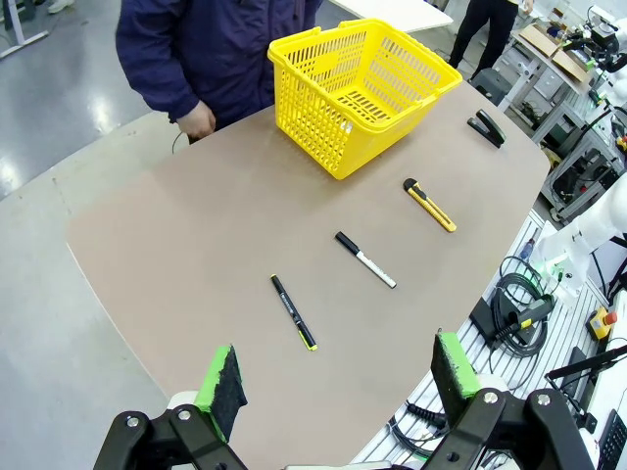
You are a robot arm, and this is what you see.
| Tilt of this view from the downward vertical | 32 deg |
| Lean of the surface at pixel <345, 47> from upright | 8 deg |
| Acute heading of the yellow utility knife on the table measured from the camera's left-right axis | 51 deg |
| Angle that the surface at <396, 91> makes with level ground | 78 deg |
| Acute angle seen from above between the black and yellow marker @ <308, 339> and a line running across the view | 60 deg |
